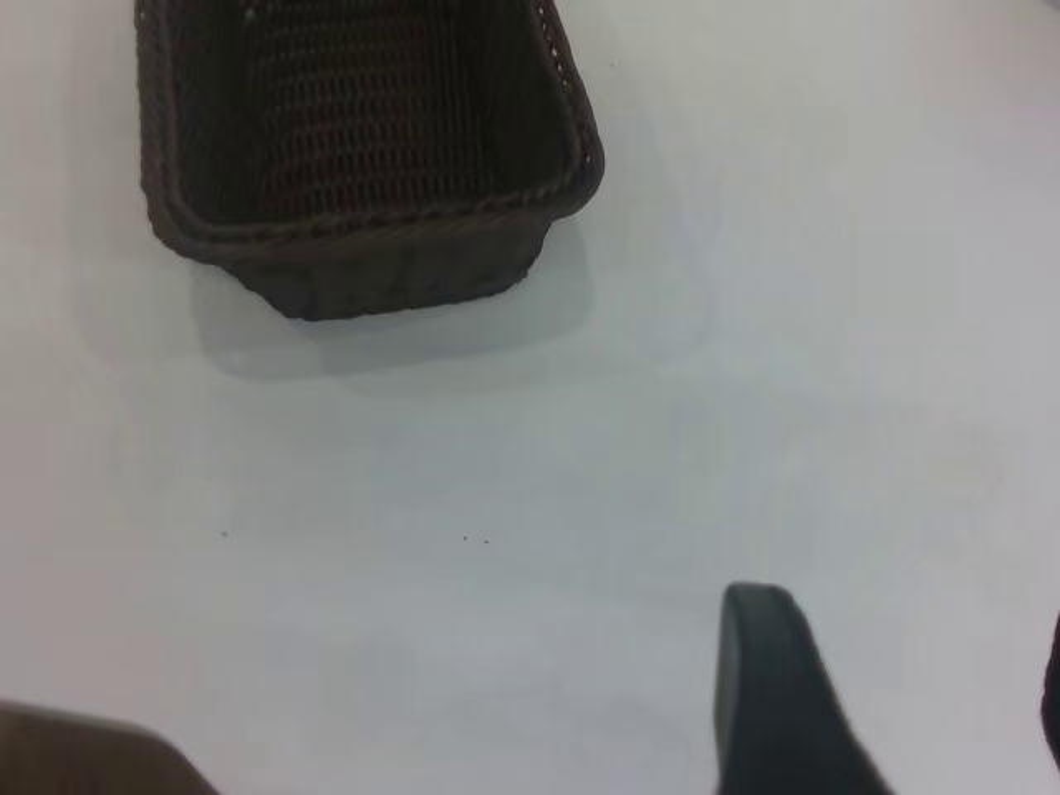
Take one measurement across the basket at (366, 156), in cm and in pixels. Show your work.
Physical size ~ 19.5 cm
Edges: (143, 159), (603, 159)
Apparent size = 603 - 143 = 460 px
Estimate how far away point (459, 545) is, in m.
0.463
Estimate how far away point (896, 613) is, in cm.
45.9
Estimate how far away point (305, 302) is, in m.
0.485
